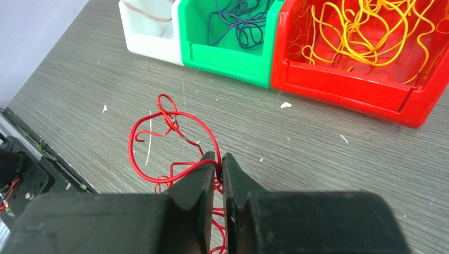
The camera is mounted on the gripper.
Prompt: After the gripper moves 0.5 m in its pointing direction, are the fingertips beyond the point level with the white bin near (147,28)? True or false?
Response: true

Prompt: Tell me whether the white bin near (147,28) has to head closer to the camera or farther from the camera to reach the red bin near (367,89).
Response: closer

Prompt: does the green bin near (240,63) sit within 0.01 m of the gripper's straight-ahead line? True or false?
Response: false

